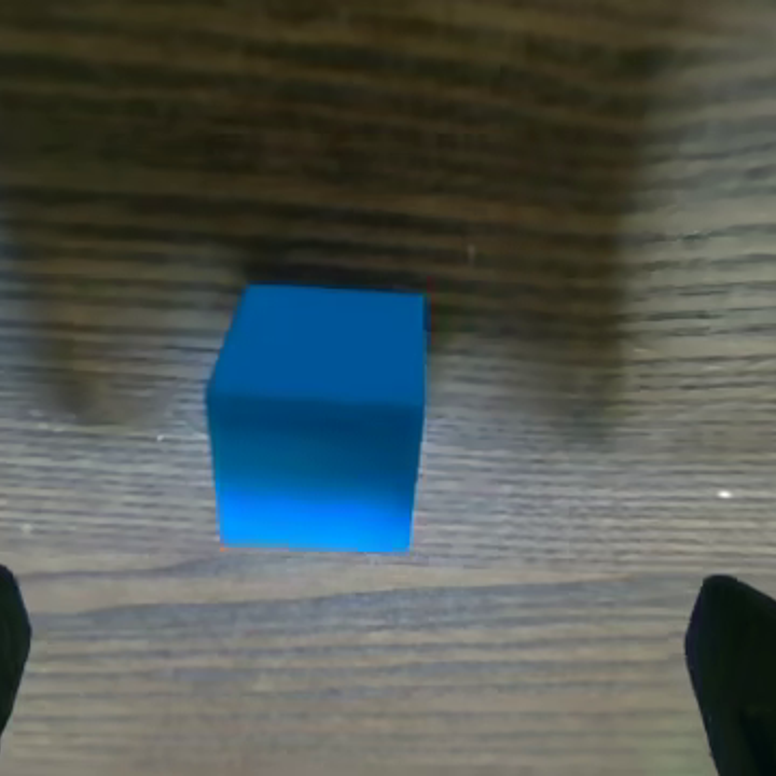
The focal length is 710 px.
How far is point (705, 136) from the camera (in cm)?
8.7
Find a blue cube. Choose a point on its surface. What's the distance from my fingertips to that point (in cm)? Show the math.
Where the fingertips would meet: at (356, 612), depth ≈ 9.9 cm
Blue cube: at (317, 421), depth ≈ 8.2 cm
Ahead = object depth - fingertip depth = 8.2 - 9.9 = -1.7 cm
Right of the fingertips ≈ -0.5 cm
Down from the fingertips ≈ -2.7 cm
Total distance = √(ahead² + right² + down²) = √((-1.7)² + (-0.5)² + (-2.7)²) = 3.2 cm
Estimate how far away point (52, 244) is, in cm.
10.0
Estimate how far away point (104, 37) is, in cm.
8.3
